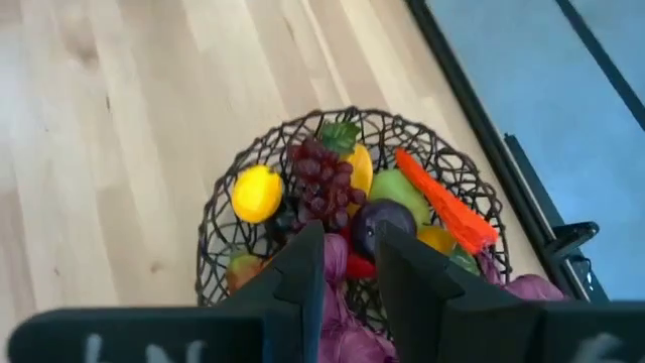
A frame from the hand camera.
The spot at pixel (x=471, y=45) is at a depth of 143.1 centimetres.
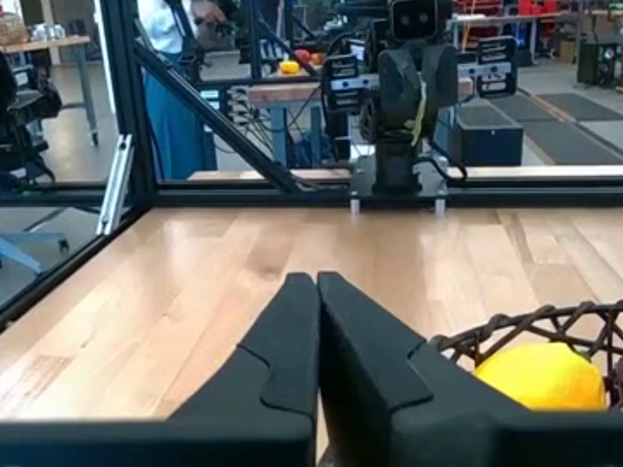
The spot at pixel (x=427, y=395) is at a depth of 6.4 centimetres.
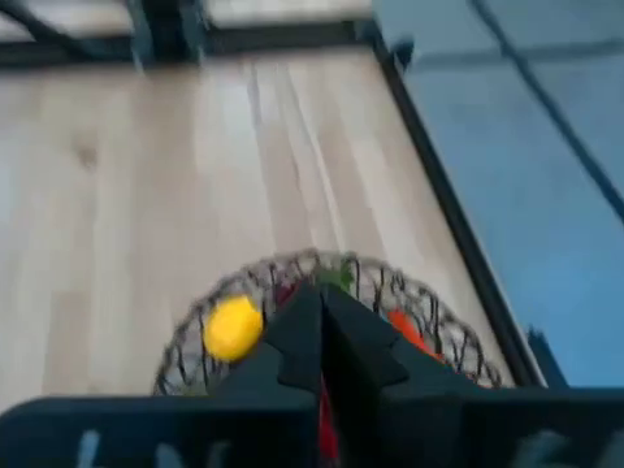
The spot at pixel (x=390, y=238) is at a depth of 58.6 centimetres.
